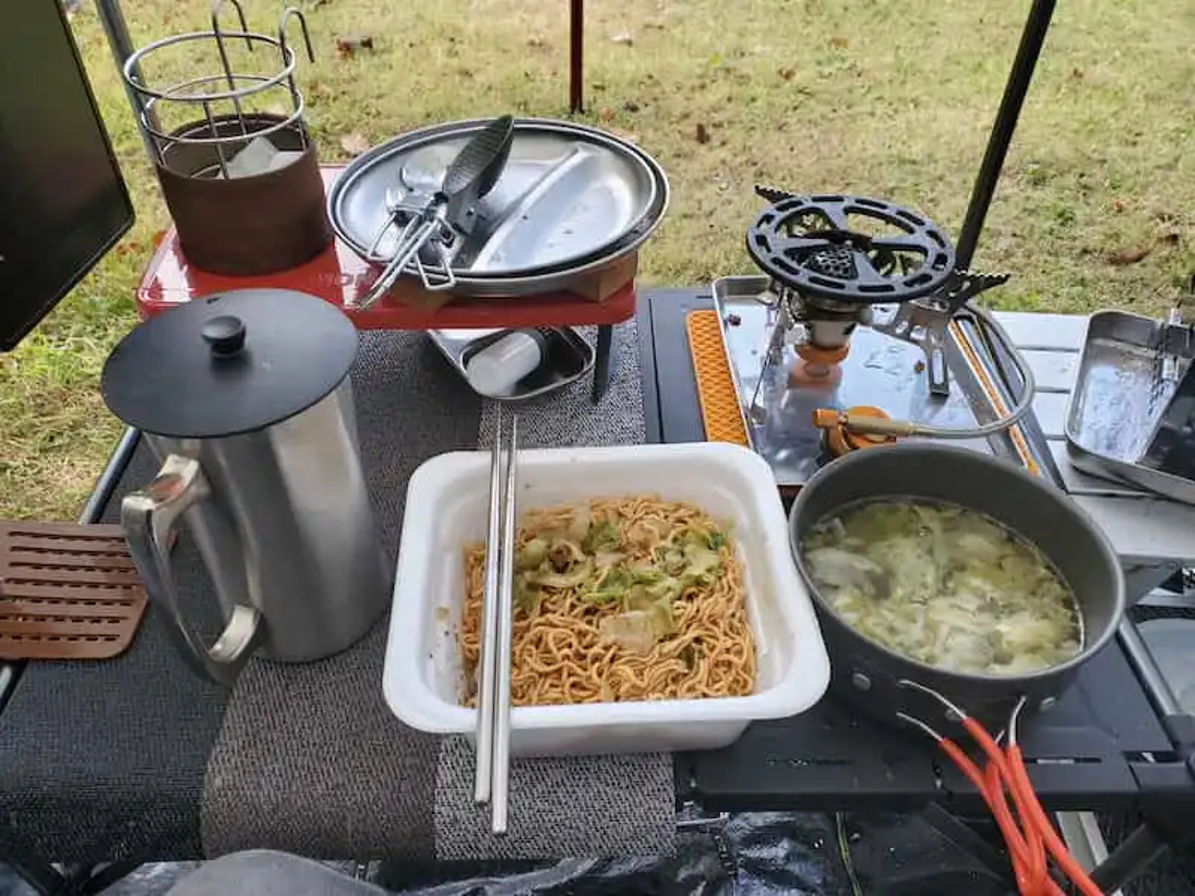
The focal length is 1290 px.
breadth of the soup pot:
17cm
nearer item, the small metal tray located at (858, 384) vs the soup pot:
The soup pot
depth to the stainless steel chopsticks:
59cm
